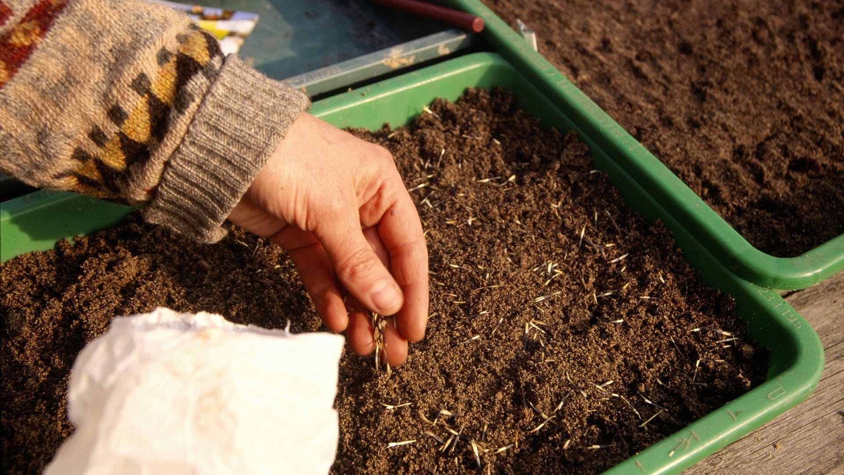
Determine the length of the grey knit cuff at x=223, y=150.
9.0 cm.

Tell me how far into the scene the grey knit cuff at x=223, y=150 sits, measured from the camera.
41.5 cm.

